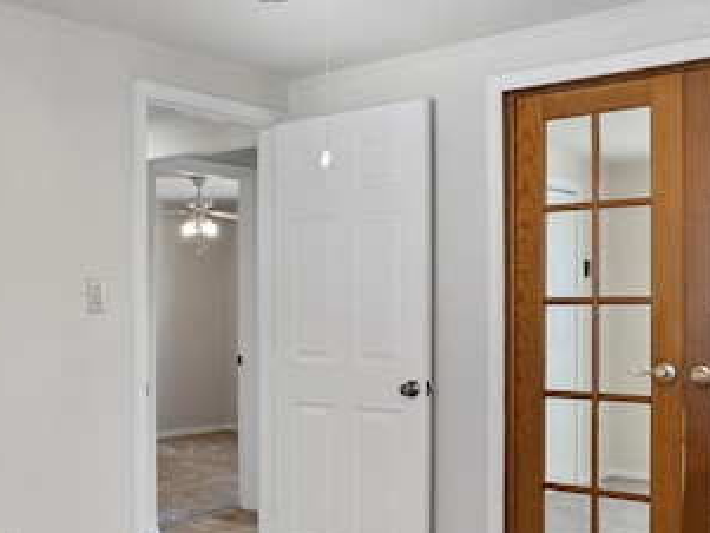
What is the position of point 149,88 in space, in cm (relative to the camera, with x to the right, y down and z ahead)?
(-82, -71, 375)

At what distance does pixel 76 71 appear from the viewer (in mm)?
3489

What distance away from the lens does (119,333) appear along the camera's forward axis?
11.8 feet

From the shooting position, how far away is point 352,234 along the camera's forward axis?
160 inches

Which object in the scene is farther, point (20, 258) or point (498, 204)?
point (498, 204)

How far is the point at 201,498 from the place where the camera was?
6128 mm

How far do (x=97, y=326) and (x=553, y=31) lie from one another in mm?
2029

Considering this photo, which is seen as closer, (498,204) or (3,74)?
(3,74)

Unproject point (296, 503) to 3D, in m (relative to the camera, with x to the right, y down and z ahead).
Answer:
(-0.26, 1.05, 4.20)

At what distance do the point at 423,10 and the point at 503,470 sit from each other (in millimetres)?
1750

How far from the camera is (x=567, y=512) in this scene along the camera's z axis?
3.70m

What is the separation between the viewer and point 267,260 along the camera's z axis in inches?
171

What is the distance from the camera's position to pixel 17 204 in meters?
3.26

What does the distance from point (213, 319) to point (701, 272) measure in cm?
671

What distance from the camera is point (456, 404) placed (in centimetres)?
390

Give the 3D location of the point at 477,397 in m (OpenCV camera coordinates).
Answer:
(0.47, 0.52, 3.85)

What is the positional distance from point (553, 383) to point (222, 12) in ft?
6.05

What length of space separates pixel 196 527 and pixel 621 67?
11.0 feet

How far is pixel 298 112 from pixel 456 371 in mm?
1430

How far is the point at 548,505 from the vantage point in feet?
12.3

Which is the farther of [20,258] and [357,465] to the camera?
[357,465]
